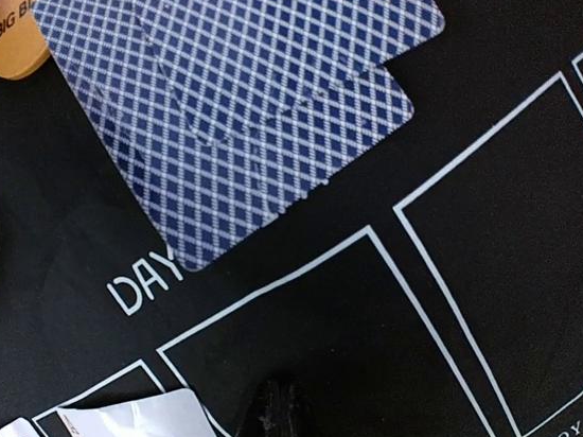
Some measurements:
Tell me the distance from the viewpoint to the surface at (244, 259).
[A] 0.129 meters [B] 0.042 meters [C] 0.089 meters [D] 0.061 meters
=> [C] 0.089 meters
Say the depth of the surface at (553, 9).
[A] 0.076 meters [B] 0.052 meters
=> [A] 0.076 meters
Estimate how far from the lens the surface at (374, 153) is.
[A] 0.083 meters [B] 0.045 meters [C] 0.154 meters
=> [A] 0.083 meters
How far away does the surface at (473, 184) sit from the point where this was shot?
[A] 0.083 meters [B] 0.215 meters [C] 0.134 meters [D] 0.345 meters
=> [A] 0.083 meters
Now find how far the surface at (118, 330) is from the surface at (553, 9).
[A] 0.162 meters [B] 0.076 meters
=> [A] 0.162 meters
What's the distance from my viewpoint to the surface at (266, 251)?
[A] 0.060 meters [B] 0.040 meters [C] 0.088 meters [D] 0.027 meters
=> [C] 0.088 meters
